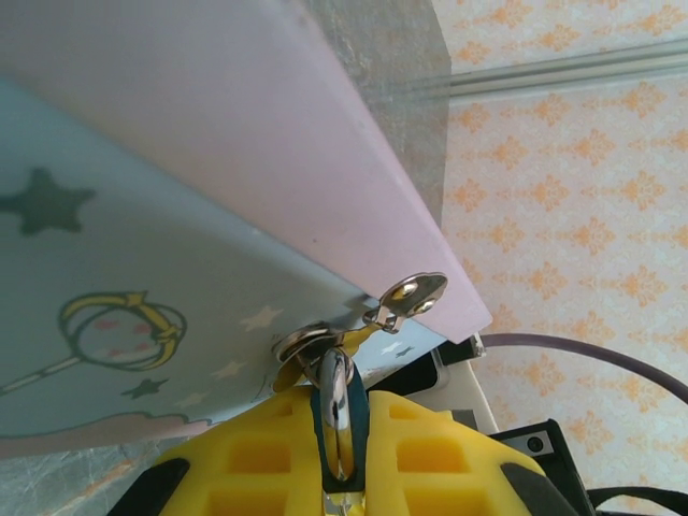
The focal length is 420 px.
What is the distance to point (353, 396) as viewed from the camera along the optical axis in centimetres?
8.0

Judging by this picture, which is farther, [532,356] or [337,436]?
[532,356]

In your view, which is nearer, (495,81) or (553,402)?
(553,402)

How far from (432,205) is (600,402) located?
0.366 metres

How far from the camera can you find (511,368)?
648 mm

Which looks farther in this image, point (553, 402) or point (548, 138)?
point (548, 138)

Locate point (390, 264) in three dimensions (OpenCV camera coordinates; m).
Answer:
(0.008, 0.001, 0.069)

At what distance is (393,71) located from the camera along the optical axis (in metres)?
0.450

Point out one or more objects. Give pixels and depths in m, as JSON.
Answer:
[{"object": "small teal padlock", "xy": [360, 425], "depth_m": 0.078}]

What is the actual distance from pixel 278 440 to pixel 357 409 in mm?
16

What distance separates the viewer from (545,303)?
645mm

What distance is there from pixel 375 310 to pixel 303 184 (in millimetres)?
38

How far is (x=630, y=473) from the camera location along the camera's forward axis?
1.850 feet

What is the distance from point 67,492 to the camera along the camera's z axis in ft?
0.493

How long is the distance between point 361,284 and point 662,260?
692 millimetres

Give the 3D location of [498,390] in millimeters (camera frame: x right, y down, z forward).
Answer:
(246, 203, 649)

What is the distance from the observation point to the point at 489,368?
0.660m

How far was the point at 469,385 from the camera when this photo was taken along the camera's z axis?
20.3 centimetres
